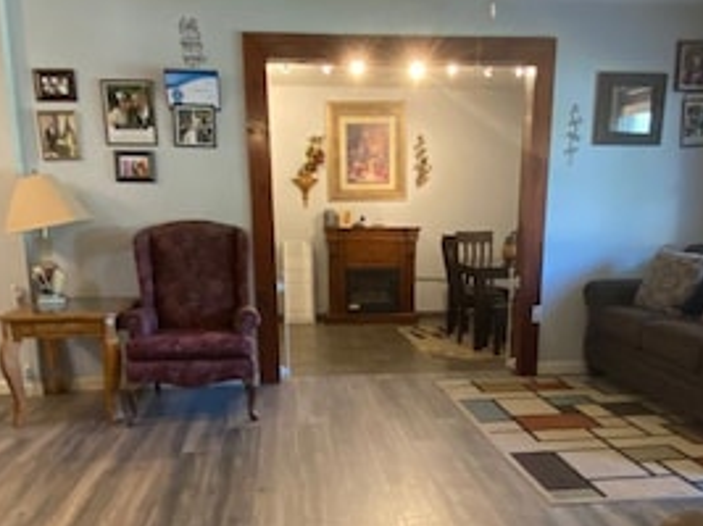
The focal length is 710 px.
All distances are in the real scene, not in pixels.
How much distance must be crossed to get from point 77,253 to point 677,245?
3.89 meters

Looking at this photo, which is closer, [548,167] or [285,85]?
[548,167]

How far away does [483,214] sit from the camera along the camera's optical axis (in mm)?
7436

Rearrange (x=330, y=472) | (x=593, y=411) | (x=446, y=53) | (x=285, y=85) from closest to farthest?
(x=330, y=472), (x=593, y=411), (x=446, y=53), (x=285, y=85)

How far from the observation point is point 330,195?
7.26 metres

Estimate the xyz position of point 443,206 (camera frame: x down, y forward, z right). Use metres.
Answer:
(-0.52, 7.39, 0.95)

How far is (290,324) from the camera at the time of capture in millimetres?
6945

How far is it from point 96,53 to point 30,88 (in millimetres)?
434

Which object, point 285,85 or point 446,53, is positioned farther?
point 285,85

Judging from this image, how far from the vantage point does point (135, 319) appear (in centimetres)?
389

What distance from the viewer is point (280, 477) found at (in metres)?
2.95

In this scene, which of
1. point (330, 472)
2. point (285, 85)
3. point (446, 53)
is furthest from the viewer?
point (285, 85)

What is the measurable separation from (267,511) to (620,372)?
261 cm

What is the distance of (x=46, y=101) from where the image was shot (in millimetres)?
4418

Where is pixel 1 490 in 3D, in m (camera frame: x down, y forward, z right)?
(0.95, 2.87, -1.44)

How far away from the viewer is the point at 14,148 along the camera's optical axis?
14.2 ft

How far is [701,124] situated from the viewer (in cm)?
478

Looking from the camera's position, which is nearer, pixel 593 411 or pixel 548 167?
pixel 593 411

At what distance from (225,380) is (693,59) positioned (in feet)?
11.7

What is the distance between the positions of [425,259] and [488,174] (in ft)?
3.48

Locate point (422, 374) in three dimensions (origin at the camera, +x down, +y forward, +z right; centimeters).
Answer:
(80, 483, 50)

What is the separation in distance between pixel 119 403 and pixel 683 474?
3.02 meters

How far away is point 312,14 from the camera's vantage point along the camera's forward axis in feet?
14.8
